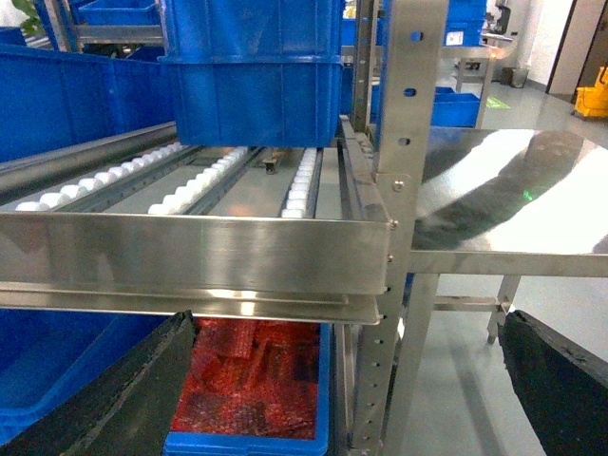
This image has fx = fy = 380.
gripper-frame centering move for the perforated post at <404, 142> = 8.5 cm right and 4.8 cm down
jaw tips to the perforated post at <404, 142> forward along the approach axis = 32.5 cm
